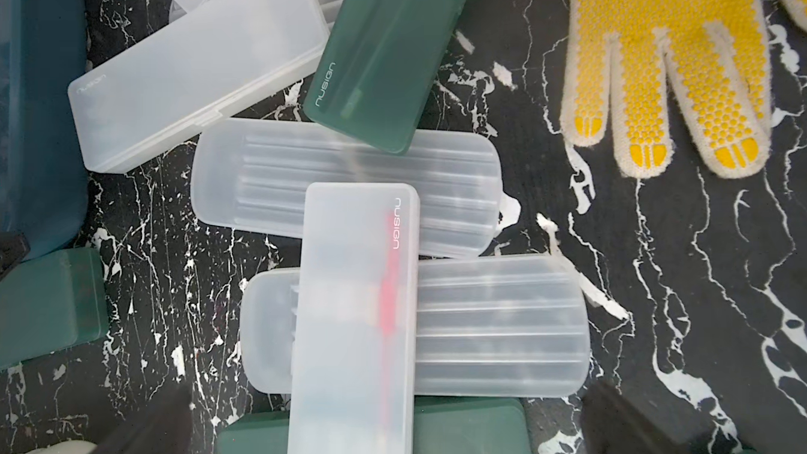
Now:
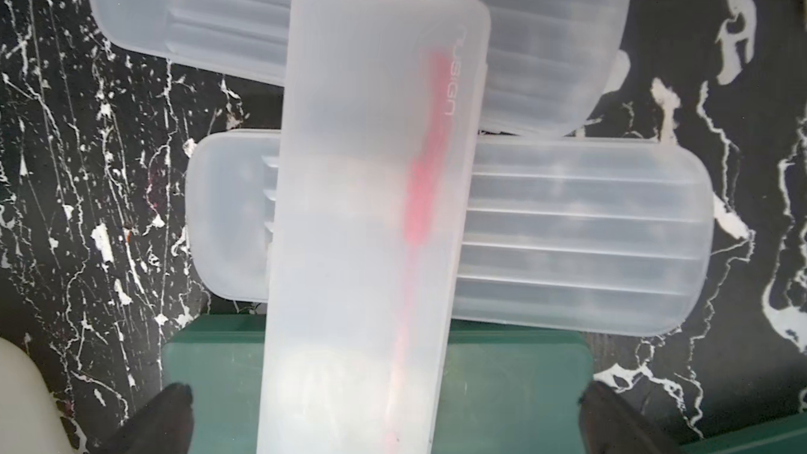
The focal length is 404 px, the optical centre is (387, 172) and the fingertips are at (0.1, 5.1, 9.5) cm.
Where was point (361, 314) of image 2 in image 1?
[354, 391]
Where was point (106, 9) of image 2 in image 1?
[198, 200]
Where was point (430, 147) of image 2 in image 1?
[389, 271]
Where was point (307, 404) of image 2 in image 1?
out of view
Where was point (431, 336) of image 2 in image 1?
[400, 401]
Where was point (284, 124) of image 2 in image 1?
[302, 263]
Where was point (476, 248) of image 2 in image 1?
[439, 339]
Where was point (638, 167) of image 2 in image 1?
[538, 272]
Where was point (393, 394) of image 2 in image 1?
out of view
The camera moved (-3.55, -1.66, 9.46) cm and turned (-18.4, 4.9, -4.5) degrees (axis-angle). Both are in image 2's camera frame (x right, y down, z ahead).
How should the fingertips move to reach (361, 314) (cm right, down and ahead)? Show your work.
Same point in image 1: (354, 391)
Lens distortion: small, but non-square pixels can throw off triangulation
Estimated depth ≈ 15.8 cm
Right of the camera ≈ -1.0 cm
Down from the camera ≈ 5.2 cm
Offset = (right, down, depth) − fingertips = (-1.0, 5.2, 15.8) − (0.1, 5.1, 9.5) = (-1.1, 0.1, 6.3) cm
Between the fingers? no
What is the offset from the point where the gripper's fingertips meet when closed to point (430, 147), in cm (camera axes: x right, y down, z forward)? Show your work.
Same point in image 1: (389, 271)
Lens distortion: small
With the camera's turn undone = (389, 271) rotated by (18.4, -4.9, 4.5) degrees = (352, 138)
Shift in x = 352 − 430 = -78 px
Pixels from centre = 352 − 387 = -35 px
Depth = (focal length × move right − pixels from centre × move ahead) / shift = (404 × (-3.55) − (-35) × 9.46) / (-78) = (-1434.2 − (-331.1)) / (-78) = -1103.1 / (-78) = 14.1 cm
Right of the camera = (x − centre x) × depth / focal length = (430 − 387) × 14.1 / 404 = 1.5 cm
Down from the camera = (y − centre y) × depth / focal length = (147 − 172) × 14.1 / 404 = -0.9 cm
Offset = (right, down, depth) − fingertips = (1.5, -0.9, 14.1) − (0.1, 5.1, 9.5) = (1.4, -6.0, 4.6) cm
Between the fingers? no
